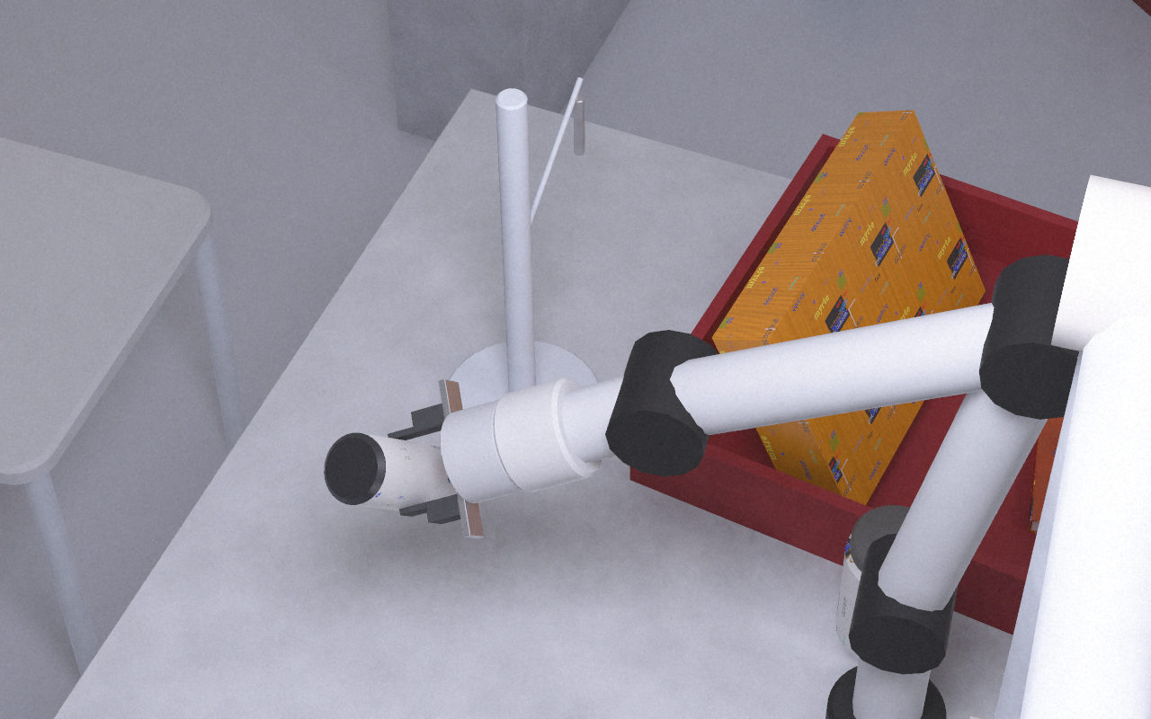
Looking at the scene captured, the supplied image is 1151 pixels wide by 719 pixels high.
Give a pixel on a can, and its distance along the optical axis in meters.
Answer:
(385, 472), 1.704 meters

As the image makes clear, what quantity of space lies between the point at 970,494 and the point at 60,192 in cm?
140.6

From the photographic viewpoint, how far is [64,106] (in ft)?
11.281

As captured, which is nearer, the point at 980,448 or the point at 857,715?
the point at 980,448

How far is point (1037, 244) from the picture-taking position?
2161 mm

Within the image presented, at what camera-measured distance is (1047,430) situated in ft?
6.707

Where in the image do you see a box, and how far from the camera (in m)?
(852, 276), 1.958 m

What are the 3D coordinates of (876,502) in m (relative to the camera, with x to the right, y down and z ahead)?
(0.257, 0.123, 2.015)

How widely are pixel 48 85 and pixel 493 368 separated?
1589mm

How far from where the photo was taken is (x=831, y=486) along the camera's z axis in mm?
1951

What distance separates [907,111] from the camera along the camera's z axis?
2034 mm

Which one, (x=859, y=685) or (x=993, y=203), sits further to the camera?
(x=993, y=203)

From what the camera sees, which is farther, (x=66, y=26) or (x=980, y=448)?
(x=66, y=26)

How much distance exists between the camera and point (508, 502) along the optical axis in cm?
202.2

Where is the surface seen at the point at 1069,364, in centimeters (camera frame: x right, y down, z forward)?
(30.4, 0.3, 144.9)

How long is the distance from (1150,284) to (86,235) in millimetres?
1621

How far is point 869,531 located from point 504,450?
1.072ft

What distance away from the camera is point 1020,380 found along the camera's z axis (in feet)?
4.825

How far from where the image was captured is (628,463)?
1675mm
